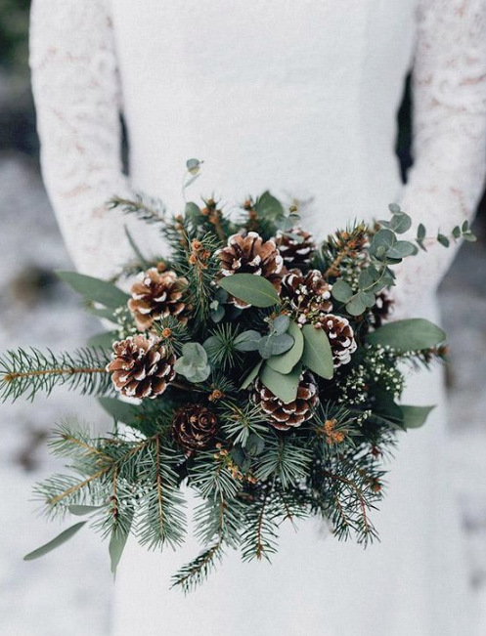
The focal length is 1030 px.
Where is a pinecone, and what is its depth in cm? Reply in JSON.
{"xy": [251, 260], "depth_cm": 81.2}
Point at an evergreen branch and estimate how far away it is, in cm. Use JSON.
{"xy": [141, 207], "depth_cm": 91.9}
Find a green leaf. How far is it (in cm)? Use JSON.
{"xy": [408, 335], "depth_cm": 88.9}
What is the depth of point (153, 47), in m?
1.038
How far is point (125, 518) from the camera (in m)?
0.796
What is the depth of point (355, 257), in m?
0.864
